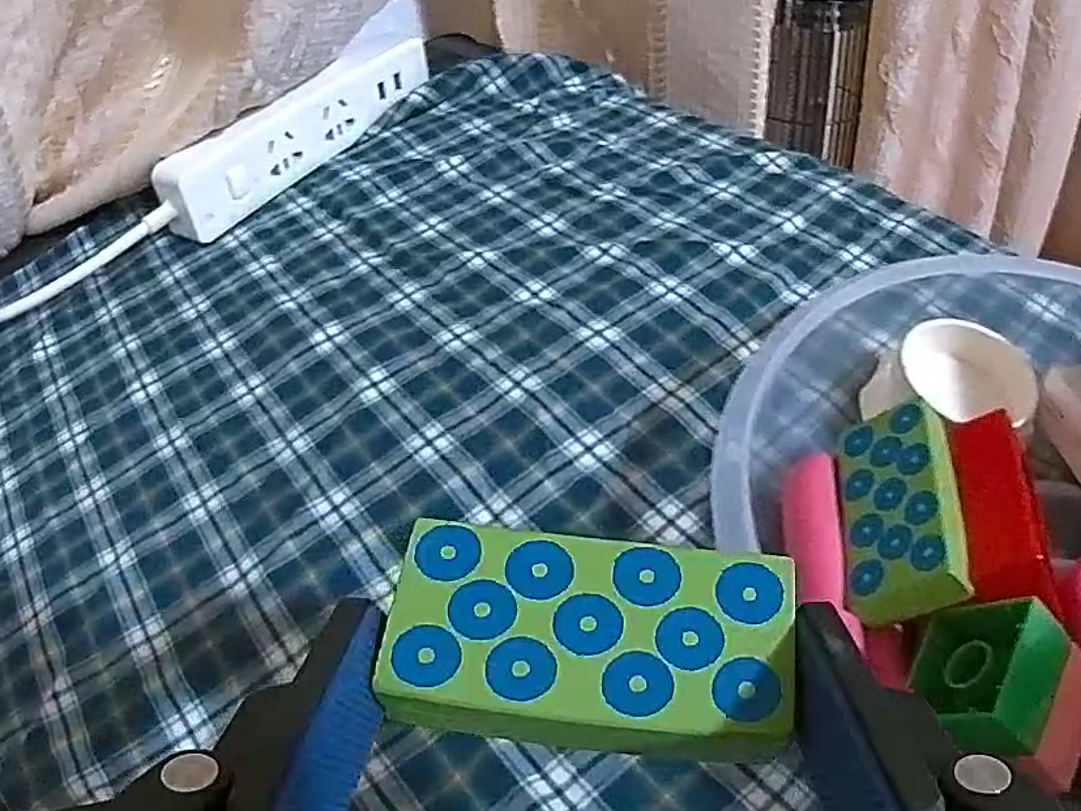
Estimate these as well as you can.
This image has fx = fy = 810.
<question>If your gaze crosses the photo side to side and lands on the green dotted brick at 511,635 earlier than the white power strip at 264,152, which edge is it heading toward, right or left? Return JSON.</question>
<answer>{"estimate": "left"}</answer>
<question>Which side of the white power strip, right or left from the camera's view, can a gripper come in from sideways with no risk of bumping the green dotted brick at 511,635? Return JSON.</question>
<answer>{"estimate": "left"}</answer>
